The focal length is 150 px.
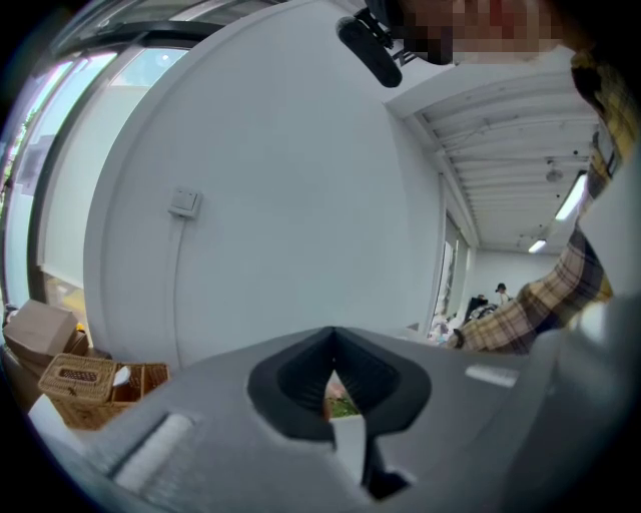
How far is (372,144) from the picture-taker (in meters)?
0.776

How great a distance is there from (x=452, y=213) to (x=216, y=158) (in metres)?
3.252

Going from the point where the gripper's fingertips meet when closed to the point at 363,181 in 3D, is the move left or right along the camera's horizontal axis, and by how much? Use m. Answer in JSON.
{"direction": "right", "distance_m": 0.196}

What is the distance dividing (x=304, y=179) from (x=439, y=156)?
165.7cm

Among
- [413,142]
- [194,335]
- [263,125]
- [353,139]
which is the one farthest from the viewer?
[413,142]

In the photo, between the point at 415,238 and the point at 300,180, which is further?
the point at 415,238

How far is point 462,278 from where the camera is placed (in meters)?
3.626

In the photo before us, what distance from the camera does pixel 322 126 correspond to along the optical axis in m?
0.585

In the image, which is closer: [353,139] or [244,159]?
[244,159]

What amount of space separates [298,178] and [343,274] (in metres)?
0.463

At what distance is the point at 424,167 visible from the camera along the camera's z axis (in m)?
1.226

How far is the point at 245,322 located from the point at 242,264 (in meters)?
0.211

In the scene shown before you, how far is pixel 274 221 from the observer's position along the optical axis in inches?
20.47

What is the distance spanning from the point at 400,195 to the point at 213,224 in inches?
42.94

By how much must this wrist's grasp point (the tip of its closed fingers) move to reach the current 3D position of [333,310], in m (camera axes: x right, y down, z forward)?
(0.031, 0.206, 0.584)

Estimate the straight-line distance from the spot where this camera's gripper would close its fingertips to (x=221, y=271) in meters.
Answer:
0.470

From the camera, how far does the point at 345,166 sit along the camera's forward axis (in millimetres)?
676

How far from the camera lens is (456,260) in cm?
295.2

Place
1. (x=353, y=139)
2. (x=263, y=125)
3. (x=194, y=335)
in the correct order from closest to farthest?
(x=194, y=335), (x=263, y=125), (x=353, y=139)

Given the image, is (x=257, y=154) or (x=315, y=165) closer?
(x=257, y=154)

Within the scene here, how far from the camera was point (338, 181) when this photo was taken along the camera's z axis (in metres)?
0.659

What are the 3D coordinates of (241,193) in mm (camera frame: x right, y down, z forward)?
(-279, -208, 449)

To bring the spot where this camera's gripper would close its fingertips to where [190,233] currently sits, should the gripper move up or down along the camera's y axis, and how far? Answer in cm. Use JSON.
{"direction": "up", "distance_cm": 12.1}

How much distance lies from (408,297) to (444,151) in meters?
1.546

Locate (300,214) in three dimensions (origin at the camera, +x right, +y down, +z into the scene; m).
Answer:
(-0.093, -0.160, 0.573)

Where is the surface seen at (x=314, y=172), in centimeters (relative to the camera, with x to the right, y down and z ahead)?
(-4.2, -35.2, 59.1)

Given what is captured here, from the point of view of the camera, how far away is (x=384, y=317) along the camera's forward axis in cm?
95.1
